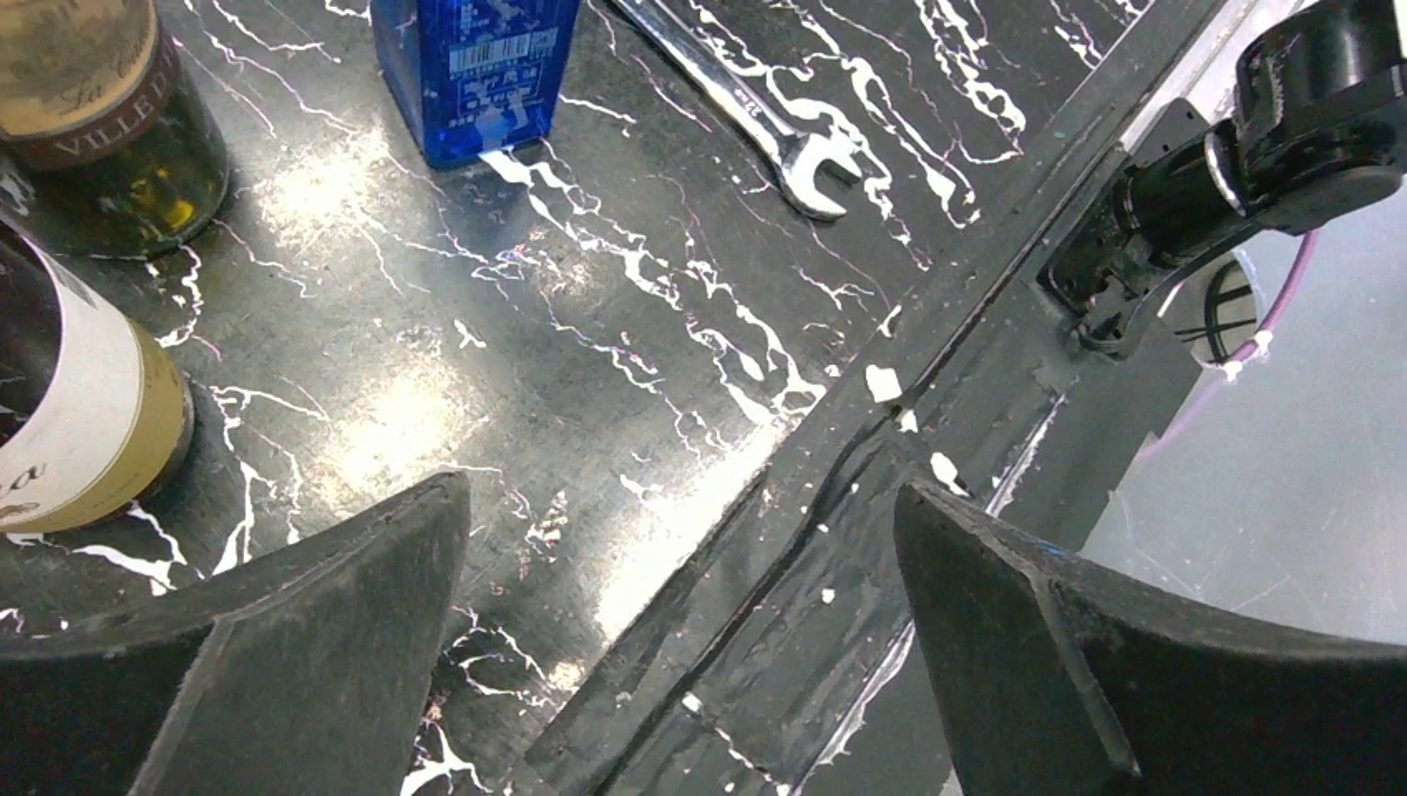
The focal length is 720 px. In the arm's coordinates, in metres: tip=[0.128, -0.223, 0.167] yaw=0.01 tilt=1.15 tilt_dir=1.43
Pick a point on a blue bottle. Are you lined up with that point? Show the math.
Blue bottle: pixel (472, 53)
Going straight down, the gripper lands at: (562, 539)
Offset right in the picture ≈ -0.050 m
Offset up in the picture ≈ 0.163 m
Picture right, in the arm's axes = (cos(yaw), sin(yaw)) = (cos(0.01), sin(0.01)) = (1.000, 0.010)
Picture up, in the arm's axes = (-sin(yaw), cos(yaw)) = (-0.010, 1.000)
Move = offset right * picture right + offset up * picture up = -0.050 * (1.000, 0.010) + 0.163 * (-0.010, 1.000) = (-0.052, 0.163) m
New position = tip + move = (0.128, -0.223) + (-0.052, 0.163) = (0.076, -0.060) m
Length of the move = sqrt((-0.052)^2 + 0.163^2) = 0.171 m
Lined up (within 0.02 m)? 0.171 >= 0.02, so no
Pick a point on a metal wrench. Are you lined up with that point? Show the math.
Metal wrench: pixel (798, 150)
Going straight down, the gripper lands at: (562, 539)
Offset right in the picture ≈ 0.110 m
Offset up in the picture ≈ 0.196 m
Picture right, in the arm's axes = (cos(yaw), sin(yaw)) = (cos(0.01), sin(0.01)) = (1.000, 0.010)
Picture up, in the arm's axes = (-sin(yaw), cos(yaw)) = (-0.010, 1.000)
Move = offset right * picture right + offset up * picture up = 0.110 * (1.000, 0.010) + 0.196 * (-0.010, 1.000) = (0.108, 0.197) m
New position = tip + move = (0.128, -0.223) + (0.108, 0.197) = (0.236, -0.026) m
Length of the move = sqrt(0.108^2 + 0.197^2) = 0.225 m
Lined up (within 0.02 m)? 0.225 >= 0.02, so no
